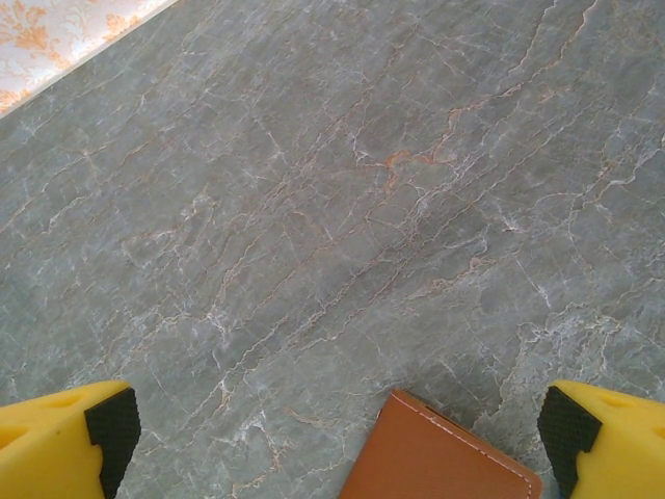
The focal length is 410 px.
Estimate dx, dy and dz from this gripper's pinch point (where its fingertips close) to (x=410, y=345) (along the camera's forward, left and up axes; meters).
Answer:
(0.129, -0.040, -0.019)

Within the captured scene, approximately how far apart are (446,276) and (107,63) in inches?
14.34

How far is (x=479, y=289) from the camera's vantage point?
220mm

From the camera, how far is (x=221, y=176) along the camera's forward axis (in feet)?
0.972

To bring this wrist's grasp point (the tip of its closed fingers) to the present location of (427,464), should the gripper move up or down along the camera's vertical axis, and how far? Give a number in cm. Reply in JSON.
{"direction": "down", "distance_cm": 6.4}

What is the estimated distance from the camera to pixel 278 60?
0.313 m

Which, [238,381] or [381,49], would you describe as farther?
[381,49]

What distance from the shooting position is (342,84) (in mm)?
289

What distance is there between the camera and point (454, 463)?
0.178 m

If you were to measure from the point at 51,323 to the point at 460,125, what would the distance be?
0.326 m

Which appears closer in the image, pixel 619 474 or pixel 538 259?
pixel 619 474

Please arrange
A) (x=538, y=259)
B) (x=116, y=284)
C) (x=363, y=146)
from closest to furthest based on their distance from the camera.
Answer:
1. (x=538, y=259)
2. (x=363, y=146)
3. (x=116, y=284)

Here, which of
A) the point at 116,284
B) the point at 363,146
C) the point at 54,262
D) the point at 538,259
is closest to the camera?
the point at 538,259

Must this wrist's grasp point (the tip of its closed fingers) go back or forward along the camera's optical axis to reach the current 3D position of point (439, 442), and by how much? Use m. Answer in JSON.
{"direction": "forward", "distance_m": 0.090}

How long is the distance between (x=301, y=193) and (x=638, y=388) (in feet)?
0.688

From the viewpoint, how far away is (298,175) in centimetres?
27.7

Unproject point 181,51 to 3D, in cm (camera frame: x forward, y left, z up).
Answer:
(35.0, 13.5, 16.9)

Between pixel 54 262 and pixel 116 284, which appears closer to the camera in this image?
pixel 116 284

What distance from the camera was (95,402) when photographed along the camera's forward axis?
0.079 m

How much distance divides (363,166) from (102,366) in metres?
0.224

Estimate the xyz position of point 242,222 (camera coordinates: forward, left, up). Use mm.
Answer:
(279, 65, 16)

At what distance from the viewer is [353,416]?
0.220 m

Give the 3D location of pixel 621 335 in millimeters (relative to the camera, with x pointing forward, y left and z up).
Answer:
(194, -138, -43)

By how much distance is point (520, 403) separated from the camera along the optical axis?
19.9 cm

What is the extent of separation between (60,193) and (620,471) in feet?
1.321

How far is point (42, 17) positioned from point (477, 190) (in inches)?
16.49

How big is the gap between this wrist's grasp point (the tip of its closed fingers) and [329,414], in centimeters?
14.3
